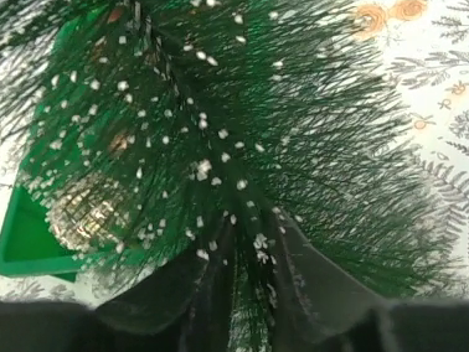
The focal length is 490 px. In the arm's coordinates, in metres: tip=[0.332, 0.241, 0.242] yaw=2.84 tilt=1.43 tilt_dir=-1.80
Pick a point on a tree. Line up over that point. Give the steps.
Tree: pixel (205, 89)
Going straight down, the gripper lands at: (247, 223)
Gap right in the picture ≈ 0.002 m
Gap up in the picture ≈ 0.029 m
Picture right, in the arm's axes = (cos(yaw), sin(yaw)) = (cos(2.84), sin(2.84)) = (-0.955, 0.297)
Picture up, in the arm's axes = (-sin(yaw), cos(yaw)) = (-0.297, -0.955)
Move = gap right × picture right + gap up × picture up = 0.002 × (-0.955, 0.297) + 0.029 × (-0.297, -0.955) = (-0.011, -0.027) m
Goal = tip + move = (0.332, 0.241) + (-0.011, -0.027) = (0.321, 0.214) m
Distance to move = √((-0.011)² + (-0.027)²) = 0.029 m
Lined up before the move (within 0.02 m)? 0.029 ≥ 0.02, so no
